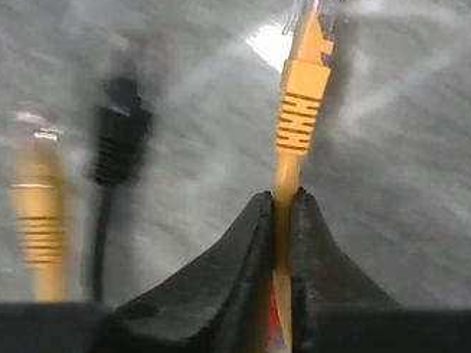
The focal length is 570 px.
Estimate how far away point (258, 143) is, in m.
0.156
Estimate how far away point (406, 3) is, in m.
0.136
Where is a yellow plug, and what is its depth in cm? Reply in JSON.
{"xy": [41, 190], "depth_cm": 17.2}
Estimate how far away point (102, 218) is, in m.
0.170
